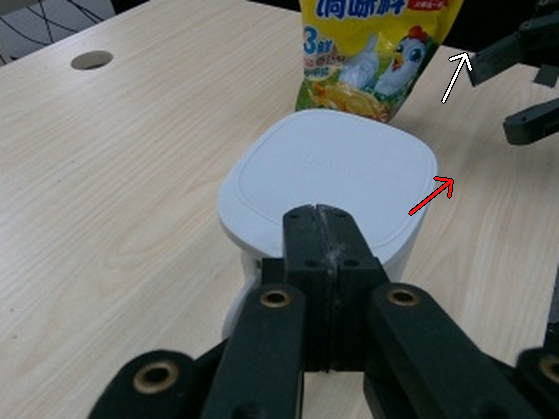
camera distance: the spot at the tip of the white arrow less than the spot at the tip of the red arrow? Nope.
